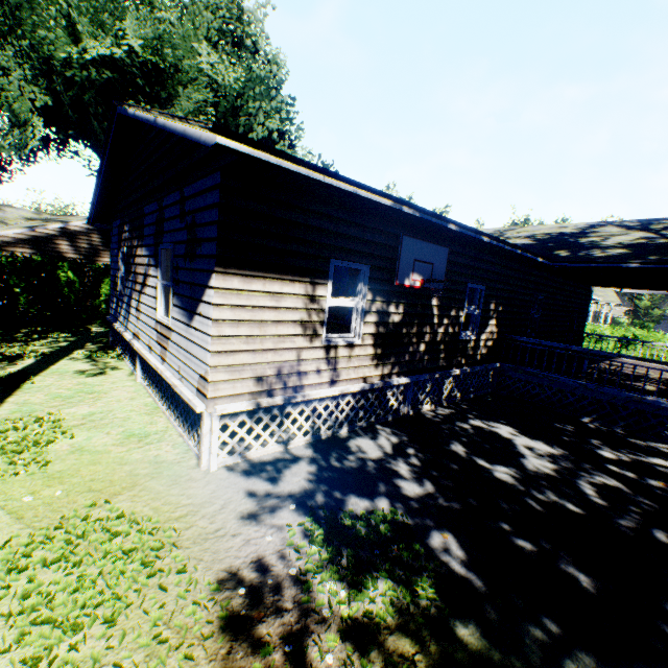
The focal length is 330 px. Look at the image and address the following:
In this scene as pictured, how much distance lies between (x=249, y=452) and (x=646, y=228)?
14.3 metres

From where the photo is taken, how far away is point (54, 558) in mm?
3371

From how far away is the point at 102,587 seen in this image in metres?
3.21

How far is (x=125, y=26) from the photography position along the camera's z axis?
18.4 m

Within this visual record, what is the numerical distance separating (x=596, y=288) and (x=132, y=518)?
5118 cm

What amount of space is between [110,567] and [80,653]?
0.84 m

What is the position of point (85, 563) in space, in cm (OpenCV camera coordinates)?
(-256, 236, 344)

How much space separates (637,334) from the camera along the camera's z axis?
22.7 m

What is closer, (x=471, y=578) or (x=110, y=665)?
(x=110, y=665)

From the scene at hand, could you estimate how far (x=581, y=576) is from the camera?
3953 mm

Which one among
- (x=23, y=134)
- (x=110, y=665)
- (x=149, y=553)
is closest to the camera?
(x=110, y=665)

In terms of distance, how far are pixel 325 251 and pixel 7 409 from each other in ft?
22.9

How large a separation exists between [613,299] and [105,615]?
49071 millimetres

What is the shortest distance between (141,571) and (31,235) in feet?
70.6

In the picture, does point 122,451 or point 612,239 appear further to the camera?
point 612,239

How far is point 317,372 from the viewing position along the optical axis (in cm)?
634

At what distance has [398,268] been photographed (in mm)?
6758

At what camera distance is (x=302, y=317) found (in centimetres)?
588

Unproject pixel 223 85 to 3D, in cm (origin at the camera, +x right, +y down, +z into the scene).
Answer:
(-761, -1721, 2309)

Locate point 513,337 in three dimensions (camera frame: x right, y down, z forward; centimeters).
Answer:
(603, 12, 1124)

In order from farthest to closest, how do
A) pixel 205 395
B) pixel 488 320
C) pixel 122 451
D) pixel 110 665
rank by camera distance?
1. pixel 488 320
2. pixel 122 451
3. pixel 205 395
4. pixel 110 665

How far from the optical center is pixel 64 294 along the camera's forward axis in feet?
48.1
